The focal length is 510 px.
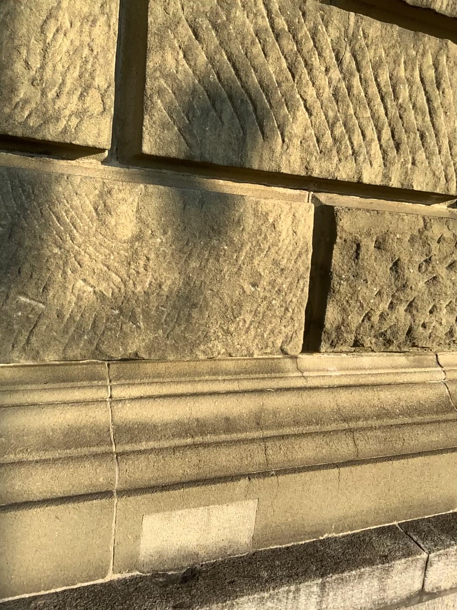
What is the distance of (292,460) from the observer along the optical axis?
142 cm

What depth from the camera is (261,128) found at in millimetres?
1308

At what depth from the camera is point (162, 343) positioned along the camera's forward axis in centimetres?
131

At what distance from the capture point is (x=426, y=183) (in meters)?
1.56

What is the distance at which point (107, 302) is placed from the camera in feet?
4.06

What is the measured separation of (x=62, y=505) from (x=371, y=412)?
3.11ft

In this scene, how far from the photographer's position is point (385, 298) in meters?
1.59

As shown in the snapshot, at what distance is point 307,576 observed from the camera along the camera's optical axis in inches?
52.8

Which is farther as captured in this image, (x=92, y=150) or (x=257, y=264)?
(x=257, y=264)

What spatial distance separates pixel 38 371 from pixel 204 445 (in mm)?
467

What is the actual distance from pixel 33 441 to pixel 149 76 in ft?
2.94

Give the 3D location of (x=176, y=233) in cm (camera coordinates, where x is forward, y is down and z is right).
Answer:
(128, -16, -13)

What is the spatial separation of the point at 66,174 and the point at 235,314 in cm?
56

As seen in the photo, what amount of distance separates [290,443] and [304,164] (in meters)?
0.77

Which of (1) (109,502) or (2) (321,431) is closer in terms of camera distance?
(1) (109,502)

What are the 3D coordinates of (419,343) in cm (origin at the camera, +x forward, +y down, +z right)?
(167, 15, 63)

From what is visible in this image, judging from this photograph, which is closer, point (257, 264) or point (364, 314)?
point (257, 264)

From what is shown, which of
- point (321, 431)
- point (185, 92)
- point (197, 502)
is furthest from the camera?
point (321, 431)

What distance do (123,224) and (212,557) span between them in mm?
906

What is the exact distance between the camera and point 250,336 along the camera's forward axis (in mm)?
1410

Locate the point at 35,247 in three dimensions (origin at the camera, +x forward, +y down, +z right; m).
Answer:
(1.15, -0.11, -0.44)

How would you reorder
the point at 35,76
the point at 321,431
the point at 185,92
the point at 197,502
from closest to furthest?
the point at 35,76
the point at 185,92
the point at 197,502
the point at 321,431

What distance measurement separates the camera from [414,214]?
155 cm
